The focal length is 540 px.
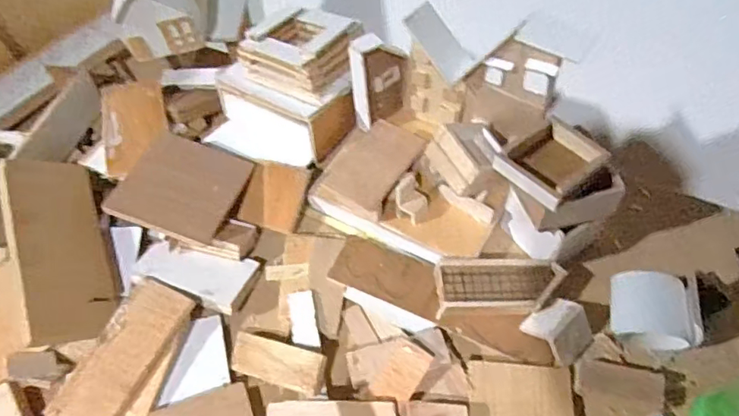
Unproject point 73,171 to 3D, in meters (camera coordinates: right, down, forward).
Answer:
(-0.277, -0.034, 0.502)

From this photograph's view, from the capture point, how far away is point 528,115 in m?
0.475

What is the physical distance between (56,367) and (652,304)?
0.492 m

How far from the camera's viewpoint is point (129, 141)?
0.532 metres

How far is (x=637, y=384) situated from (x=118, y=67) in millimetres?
651

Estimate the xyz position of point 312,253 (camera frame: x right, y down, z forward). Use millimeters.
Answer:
(-52, 41, 489)

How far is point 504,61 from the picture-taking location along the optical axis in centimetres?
44.7

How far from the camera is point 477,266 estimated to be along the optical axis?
0.458 meters

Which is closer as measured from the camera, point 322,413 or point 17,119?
point 322,413

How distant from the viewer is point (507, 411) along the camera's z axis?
0.409 metres

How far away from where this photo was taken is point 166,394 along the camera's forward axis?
16.84 inches

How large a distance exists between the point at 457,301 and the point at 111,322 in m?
0.289

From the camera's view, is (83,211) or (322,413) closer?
(322,413)

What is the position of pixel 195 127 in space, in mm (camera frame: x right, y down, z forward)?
(-189, -87, 581)

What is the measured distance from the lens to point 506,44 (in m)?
0.439

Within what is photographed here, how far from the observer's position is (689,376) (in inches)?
16.82

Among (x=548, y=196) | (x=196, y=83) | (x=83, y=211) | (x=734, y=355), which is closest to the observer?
(x=548, y=196)

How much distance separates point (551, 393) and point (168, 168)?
392 mm

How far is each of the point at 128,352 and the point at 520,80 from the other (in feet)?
1.289

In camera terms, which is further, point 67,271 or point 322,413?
point 67,271

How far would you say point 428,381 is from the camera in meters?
0.423

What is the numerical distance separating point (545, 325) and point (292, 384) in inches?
8.15

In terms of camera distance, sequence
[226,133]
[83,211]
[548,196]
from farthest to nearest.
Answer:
[226,133], [83,211], [548,196]
